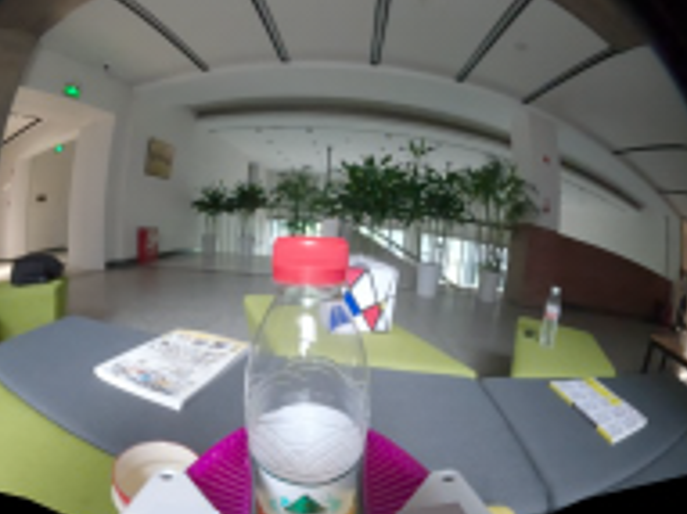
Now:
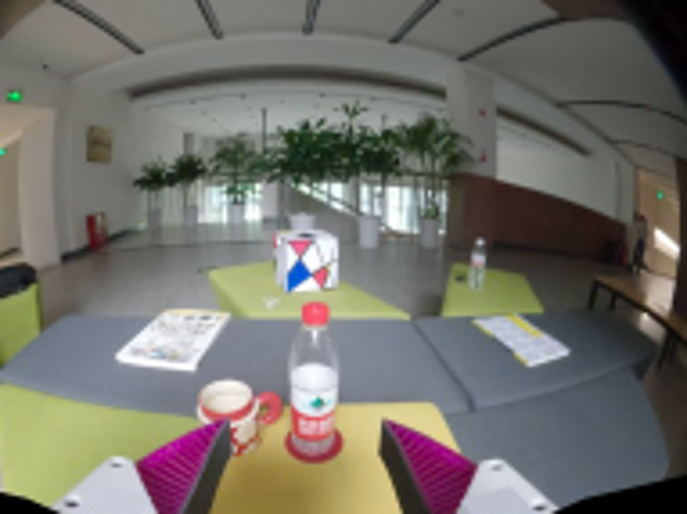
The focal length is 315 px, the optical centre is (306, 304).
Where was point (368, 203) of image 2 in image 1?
[429, 251]
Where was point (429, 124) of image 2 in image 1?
[495, 168]
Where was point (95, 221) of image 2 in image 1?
[147, 234]
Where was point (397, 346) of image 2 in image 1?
[461, 414]
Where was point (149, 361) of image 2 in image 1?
[128, 384]
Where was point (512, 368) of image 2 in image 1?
[597, 445]
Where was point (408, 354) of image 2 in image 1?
[475, 425]
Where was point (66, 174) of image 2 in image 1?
[121, 182]
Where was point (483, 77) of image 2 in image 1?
[547, 121]
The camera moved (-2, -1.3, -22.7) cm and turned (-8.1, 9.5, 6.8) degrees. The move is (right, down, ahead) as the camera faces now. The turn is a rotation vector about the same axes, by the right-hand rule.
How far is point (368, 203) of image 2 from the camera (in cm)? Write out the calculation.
Match in image 1: (429, 251)
Lens distortion: too large to triangulate
Estimated depth ~ 553.9 cm
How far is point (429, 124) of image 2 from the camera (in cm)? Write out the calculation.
Match in image 1: (495, 168)
Lens distortion: too large to triangulate
Estimated depth ~ 351.3 cm
